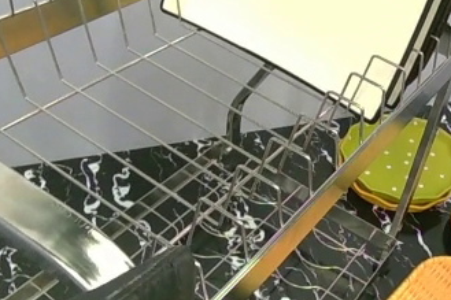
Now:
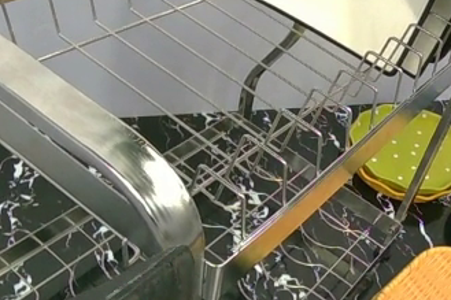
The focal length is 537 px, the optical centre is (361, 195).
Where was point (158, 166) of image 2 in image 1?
[105, 249]
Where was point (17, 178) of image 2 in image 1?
hidden
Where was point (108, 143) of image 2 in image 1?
[54, 231]
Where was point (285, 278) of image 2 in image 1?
out of view
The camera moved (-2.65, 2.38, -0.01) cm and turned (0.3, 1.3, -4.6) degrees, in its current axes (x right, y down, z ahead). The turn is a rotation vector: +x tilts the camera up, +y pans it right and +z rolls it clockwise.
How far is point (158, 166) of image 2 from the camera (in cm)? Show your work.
Match in image 1: (105, 249)
Lens distortion: small
With the camera's turn undone = (105, 249) rotated by (-0.3, -1.3, 4.6) degrees = (86, 231)
Parallax in x = 86 − 158 = -72 px
Pixels from centre = 86 − 361 = -275 px
Depth = (focal length × move right − pixels from centre × move ahead) ÷ parallax = (537 × (-2.65) − (-275) × (-0.01)) ÷ (-72) = (-1423.05 − 2.75) ÷ (-72) = -1425.8 ÷ (-72) = 19.8 cm
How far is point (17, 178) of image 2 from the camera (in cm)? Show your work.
Match in image 1: hidden, so can't triangulate
Depth ≈ 65.4 cm
